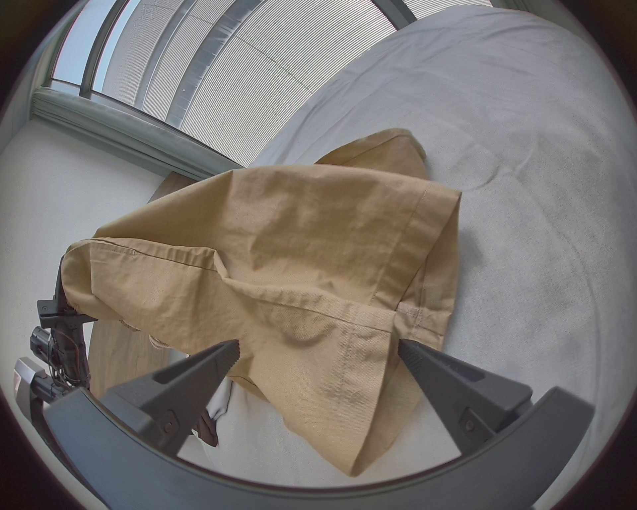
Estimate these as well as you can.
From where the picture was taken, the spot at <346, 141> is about 0.251 metres away.
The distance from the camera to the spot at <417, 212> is 0.096 metres.
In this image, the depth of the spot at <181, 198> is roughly 0.150 metres.
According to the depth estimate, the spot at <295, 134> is 0.497 metres from the camera.
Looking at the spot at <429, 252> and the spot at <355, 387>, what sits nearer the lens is the spot at <355, 387>.
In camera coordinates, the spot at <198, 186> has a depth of 0.154 metres.
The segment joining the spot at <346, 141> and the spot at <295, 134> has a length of 0.346 metres.
